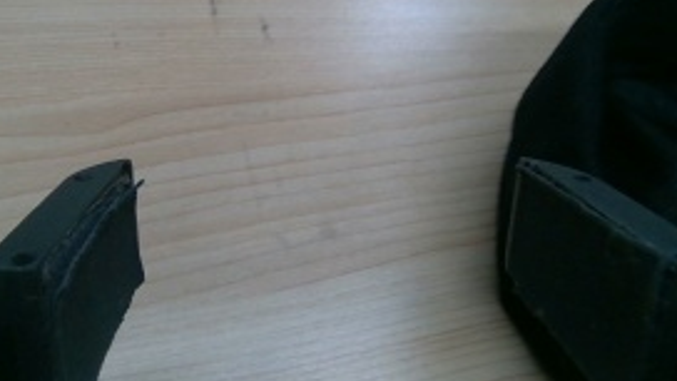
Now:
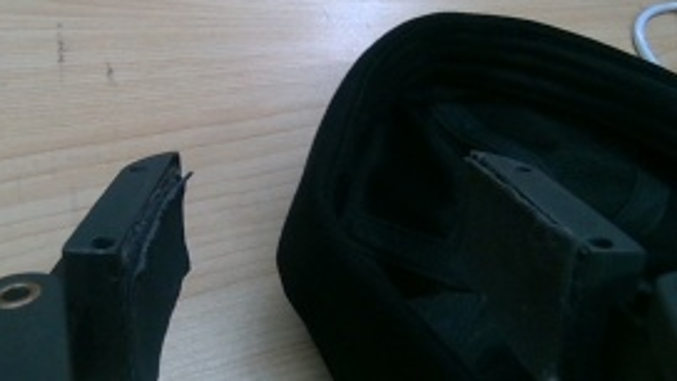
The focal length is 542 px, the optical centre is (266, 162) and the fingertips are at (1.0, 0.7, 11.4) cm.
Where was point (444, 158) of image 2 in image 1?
[648, 136]
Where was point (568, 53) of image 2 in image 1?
out of view
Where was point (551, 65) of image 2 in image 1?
out of view
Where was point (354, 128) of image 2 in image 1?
[579, 99]
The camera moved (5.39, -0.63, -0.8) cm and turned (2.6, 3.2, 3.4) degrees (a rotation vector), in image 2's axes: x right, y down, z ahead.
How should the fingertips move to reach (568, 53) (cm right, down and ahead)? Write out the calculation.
Same point in image 1: out of view, so can't triangulate
Depth by eye ≈ 22.5 cm
Right of the camera = (x - centre x) * depth / focal length = (568 - 266) * 22.5 / 542 = 12.5 cm
Down from the camera = (y - centre y) * depth / focal length = (53 - 162) * 22.5 / 542 = -4.5 cm
From the fingertips = (right, down, depth) - fingertips = (12.5, -4.5, 22.5) - (1.0, 0.7, 11.4) = (11.5, -5.2, 11.1) cm
Is that point where the fingertips would close? no
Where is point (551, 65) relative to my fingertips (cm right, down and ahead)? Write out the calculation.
Same point in image 1: out of view, so can't triangulate
Depth by eye ≈ 22.8 cm
Right of the camera = (x - centre x) * depth / focal length = (551 - 266) * 22.8 / 542 = 12.0 cm
Down from the camera = (y - centre y) * depth / focal length = (65 - 162) * 22.8 / 542 = -4.1 cm
From the fingertips = (right, down, depth) - fingertips = (12.0, -4.1, 22.8) - (1.0, 0.7, 11.4) = (11.0, -4.8, 11.4) cm
Is that point where the fingertips would close? no
